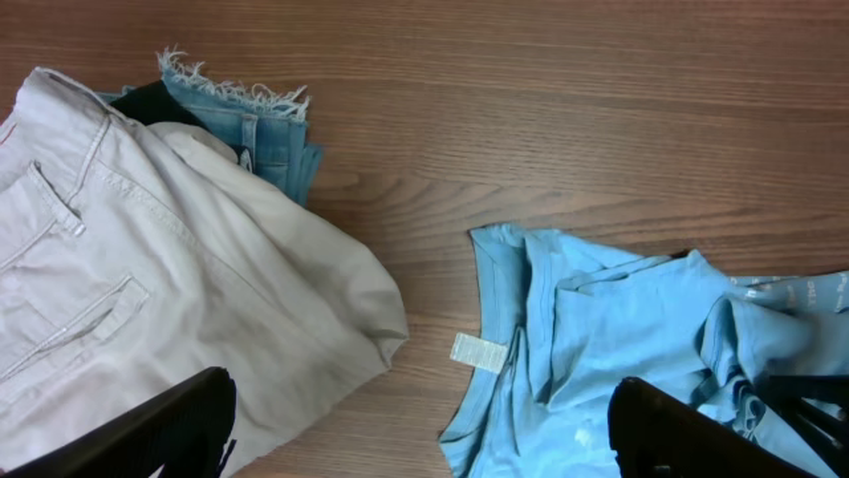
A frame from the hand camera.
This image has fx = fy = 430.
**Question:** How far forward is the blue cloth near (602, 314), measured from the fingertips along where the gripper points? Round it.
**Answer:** 25 cm

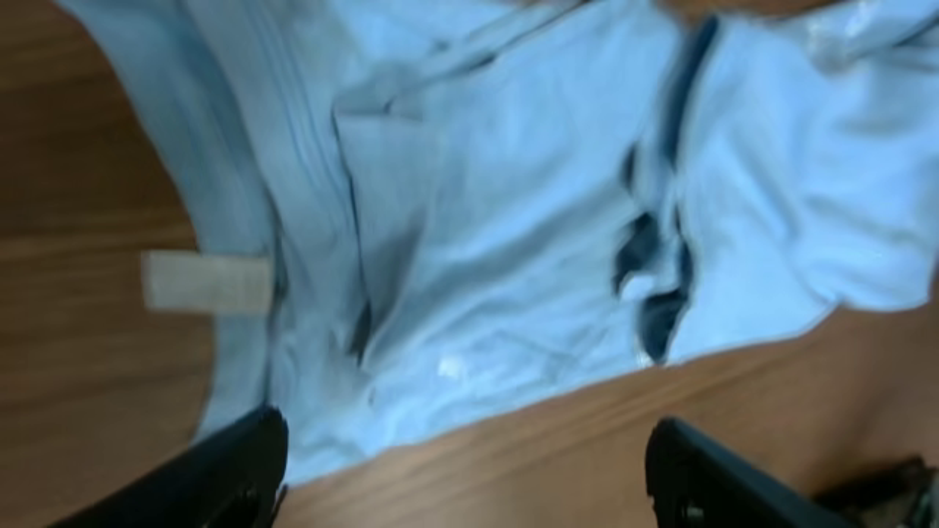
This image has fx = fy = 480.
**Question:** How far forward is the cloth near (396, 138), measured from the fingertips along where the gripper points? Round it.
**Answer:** 14 cm

